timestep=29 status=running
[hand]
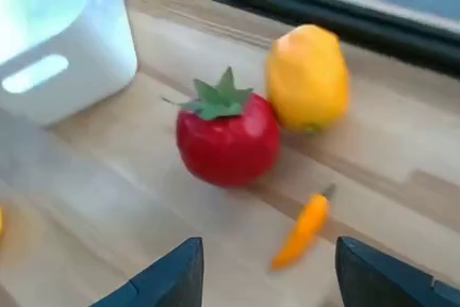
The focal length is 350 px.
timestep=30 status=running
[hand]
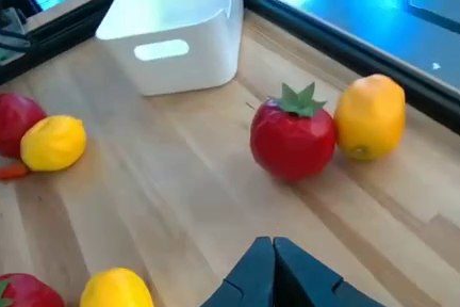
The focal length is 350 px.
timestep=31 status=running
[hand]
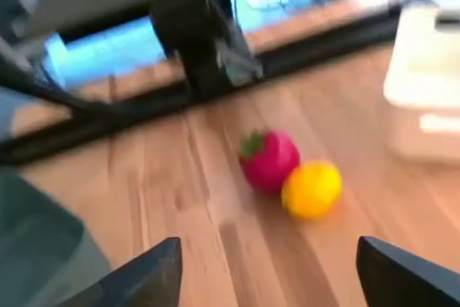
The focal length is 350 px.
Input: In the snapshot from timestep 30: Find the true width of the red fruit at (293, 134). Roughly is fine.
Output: Approximately 7 centimeters
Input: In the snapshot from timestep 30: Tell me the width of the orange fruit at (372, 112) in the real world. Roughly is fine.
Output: Approximately 5 centimeters
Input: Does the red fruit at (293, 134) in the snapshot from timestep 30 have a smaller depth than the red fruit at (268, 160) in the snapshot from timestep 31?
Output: Yes
